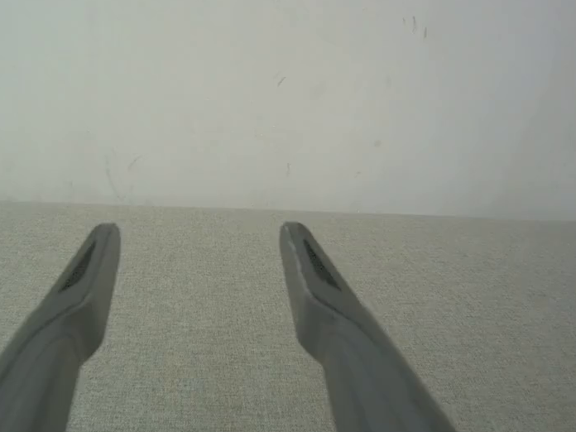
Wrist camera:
Is pixel (441, 172) at less than 0.4 metres from the camera?
Answer:
No
What is the depth value of pixel (381, 30) in m?
Answer:
0.569
For pixel (445, 96) and pixel (558, 256), whose distance to the camera is larger?
Answer:
pixel (445, 96)
How far back from the lens is pixel (460, 112) in m?
Answer:
0.650
If I'm looking through this camera, how far away is pixel (487, 328) in m?
Answer:
0.326
how far away is pixel (568, 250) from the camera in this shot
Report lengths in m.
Answer:
0.481
